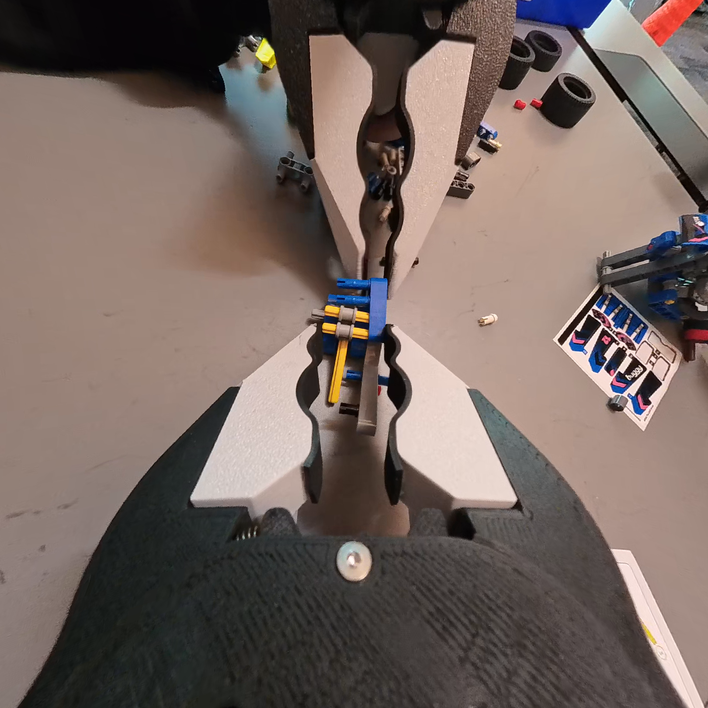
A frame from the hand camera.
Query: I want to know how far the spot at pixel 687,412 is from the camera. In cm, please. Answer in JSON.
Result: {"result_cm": 20.5}
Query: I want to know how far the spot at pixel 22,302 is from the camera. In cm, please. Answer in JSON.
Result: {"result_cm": 13.5}
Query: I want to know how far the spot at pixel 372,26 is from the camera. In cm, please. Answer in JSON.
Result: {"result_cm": 12.1}
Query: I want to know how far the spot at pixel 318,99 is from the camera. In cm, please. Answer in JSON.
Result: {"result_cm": 12.0}
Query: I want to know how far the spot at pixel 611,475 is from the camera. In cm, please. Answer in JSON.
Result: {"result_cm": 17.4}
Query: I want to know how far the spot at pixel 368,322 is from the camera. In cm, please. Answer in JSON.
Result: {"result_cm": 14.4}
